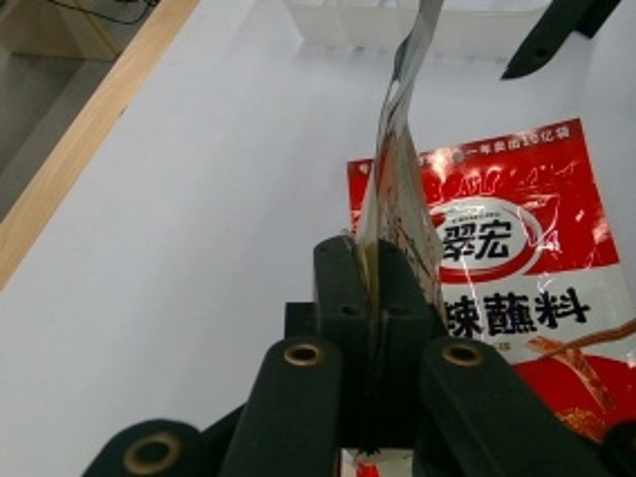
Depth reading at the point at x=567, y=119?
13.5 in.
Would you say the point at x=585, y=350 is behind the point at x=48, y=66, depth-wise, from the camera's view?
No.
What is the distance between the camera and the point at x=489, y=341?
10.9 in.
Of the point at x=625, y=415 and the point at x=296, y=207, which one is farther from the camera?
The point at x=296, y=207.
